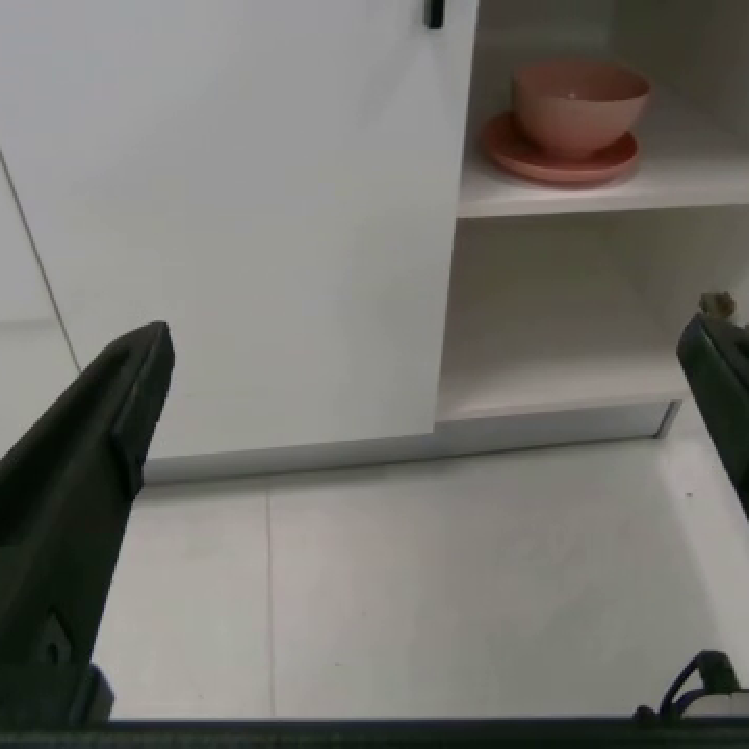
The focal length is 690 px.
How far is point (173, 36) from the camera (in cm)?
52.4
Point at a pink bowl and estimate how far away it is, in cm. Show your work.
Location: (562, 121)
Opposite edges: (514, 110), (641, 110)
Apparent span = 641 − 514 = 127 px
Actual span ≈ 12.9 cm
Distance = focal length × actual span ÷ apparent span = 690 × 12.9 ÷ 127 = 70.1 cm
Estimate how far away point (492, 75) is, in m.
0.971
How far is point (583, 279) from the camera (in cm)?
104.0
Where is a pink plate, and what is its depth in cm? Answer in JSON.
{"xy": [506, 146], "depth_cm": 73.7}
